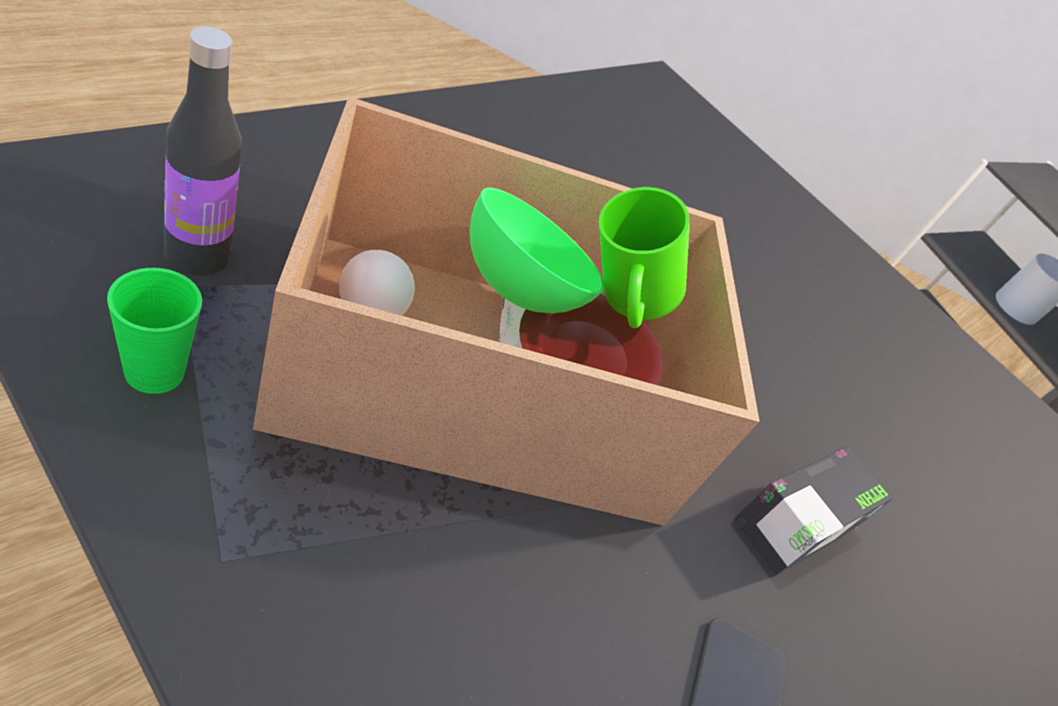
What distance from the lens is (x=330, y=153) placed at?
2.249 feet

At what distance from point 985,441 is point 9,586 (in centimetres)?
152.4

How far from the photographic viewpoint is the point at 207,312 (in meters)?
0.751

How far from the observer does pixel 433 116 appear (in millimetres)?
1077

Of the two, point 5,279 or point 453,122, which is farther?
point 453,122

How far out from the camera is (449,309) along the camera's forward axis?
85.3 centimetres

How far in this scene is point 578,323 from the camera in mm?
790

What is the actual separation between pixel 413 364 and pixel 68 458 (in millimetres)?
271

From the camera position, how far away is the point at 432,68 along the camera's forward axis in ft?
9.543

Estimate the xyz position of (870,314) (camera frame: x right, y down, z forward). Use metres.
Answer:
(0.468, -0.053, 1.122)

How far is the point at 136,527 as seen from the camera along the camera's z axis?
60.5cm

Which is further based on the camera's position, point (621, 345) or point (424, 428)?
point (621, 345)

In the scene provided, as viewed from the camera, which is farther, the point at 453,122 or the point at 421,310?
the point at 453,122

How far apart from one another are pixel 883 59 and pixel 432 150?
95.88 inches

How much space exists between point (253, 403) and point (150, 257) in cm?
18.9

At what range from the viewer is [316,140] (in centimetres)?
96.4

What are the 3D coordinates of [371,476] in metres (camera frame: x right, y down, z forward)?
(-0.134, 0.105, 0.698)
